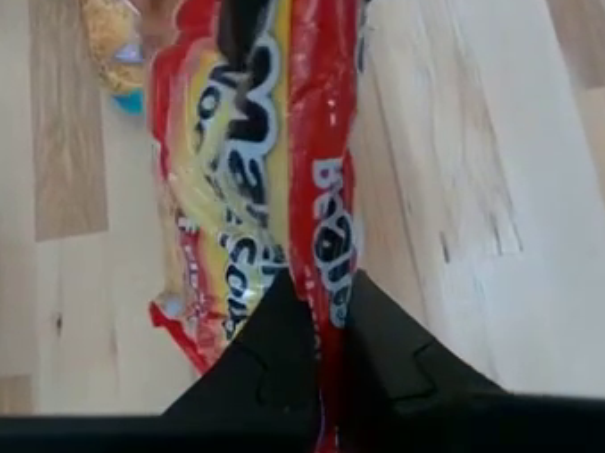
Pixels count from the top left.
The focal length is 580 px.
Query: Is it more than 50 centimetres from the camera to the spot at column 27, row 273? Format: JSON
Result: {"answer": false}
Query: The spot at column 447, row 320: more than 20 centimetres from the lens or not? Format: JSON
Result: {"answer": true}
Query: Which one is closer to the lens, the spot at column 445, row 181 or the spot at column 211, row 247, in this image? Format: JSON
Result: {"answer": "spot at column 211, row 247"}
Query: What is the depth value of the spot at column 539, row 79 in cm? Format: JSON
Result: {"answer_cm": 32.2}
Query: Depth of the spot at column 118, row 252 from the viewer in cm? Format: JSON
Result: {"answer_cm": 32.5}
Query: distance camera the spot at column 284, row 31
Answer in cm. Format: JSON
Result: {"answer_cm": 8.6}
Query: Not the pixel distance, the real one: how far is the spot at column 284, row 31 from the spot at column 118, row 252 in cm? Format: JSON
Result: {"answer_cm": 26.4}
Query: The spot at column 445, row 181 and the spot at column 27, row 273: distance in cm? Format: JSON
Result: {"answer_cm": 24.2}
